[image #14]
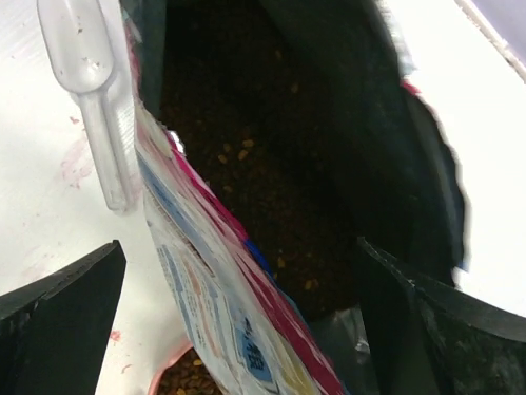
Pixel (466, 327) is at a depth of 3.0 inches.
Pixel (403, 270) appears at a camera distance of 4.5 inches.
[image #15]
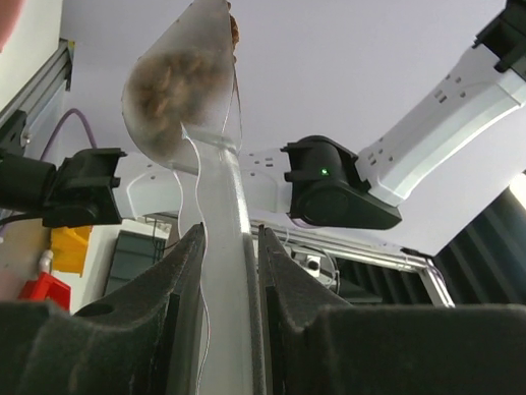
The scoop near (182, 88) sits 6.4 inches from the camera.
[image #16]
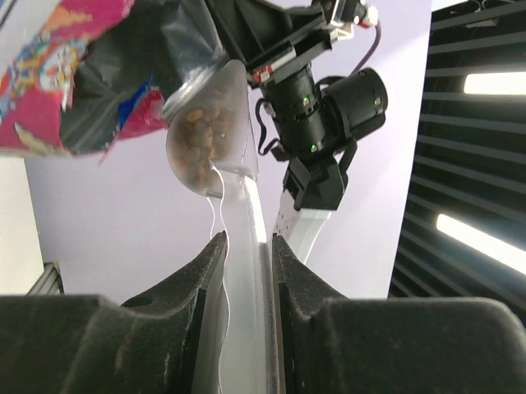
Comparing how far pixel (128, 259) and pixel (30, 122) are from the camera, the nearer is pixel (30, 122).
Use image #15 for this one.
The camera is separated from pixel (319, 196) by 16.8 inches.
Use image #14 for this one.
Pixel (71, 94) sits 16.3 inches from the camera.
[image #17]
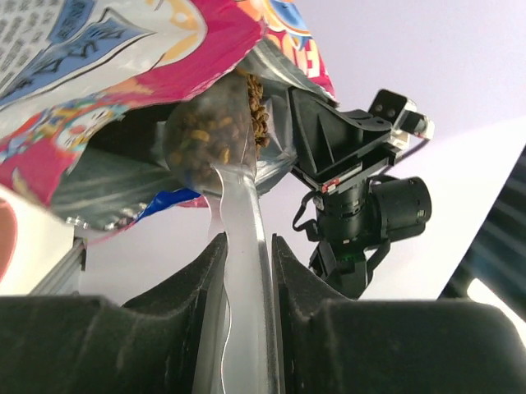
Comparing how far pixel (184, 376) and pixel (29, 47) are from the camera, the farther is pixel (29, 47).
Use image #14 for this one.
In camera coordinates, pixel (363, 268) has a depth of 5.5 inches.
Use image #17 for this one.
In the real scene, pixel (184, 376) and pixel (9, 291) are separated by 22.4 inches, point to point.
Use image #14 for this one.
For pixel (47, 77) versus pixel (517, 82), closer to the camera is pixel (47, 77).
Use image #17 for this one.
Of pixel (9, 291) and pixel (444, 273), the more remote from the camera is pixel (444, 273).
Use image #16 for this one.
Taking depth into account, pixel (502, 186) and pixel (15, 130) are 88.0 inches apart.
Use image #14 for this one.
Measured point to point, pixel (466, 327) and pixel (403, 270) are 1.5 inches apart.
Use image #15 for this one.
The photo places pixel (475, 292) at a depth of 91.9 inches.
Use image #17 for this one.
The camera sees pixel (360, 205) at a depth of 14.2 inches.
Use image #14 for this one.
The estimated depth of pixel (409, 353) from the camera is 3.9 inches.
